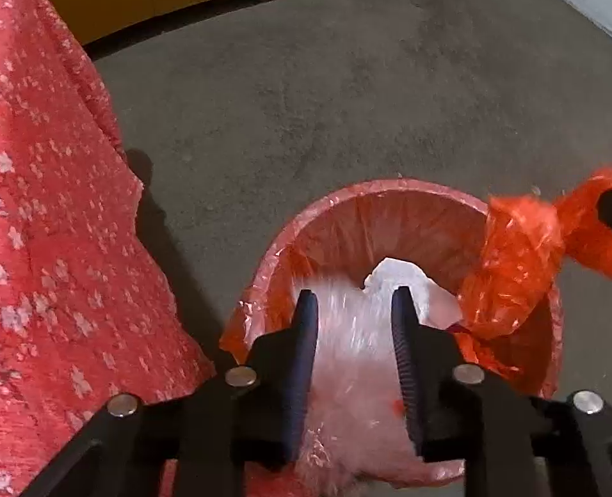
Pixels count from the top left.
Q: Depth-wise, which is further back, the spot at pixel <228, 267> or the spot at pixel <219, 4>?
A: The spot at pixel <219, 4>.
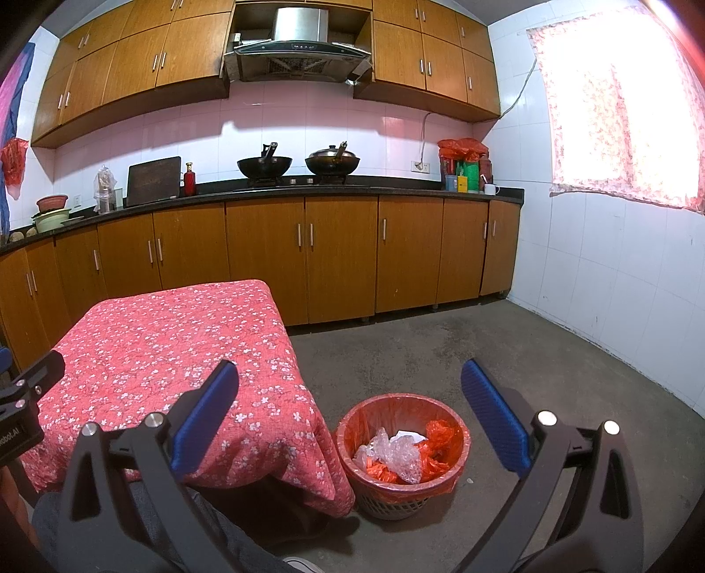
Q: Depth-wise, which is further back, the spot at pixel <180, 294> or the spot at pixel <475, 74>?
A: The spot at pixel <475, 74>.
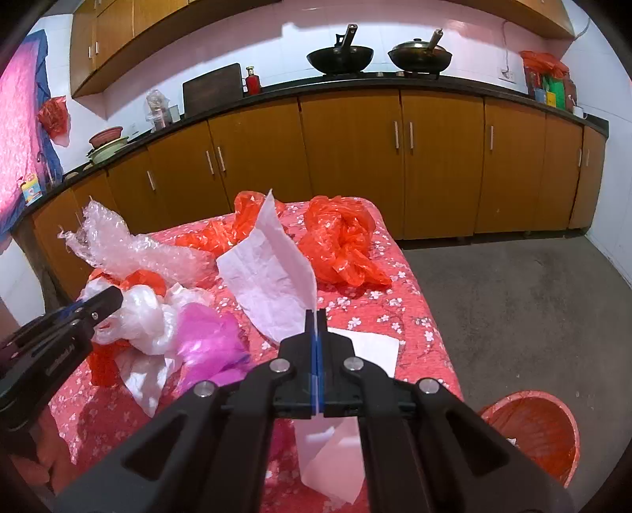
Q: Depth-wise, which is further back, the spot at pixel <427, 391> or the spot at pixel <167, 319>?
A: The spot at pixel <167, 319>.
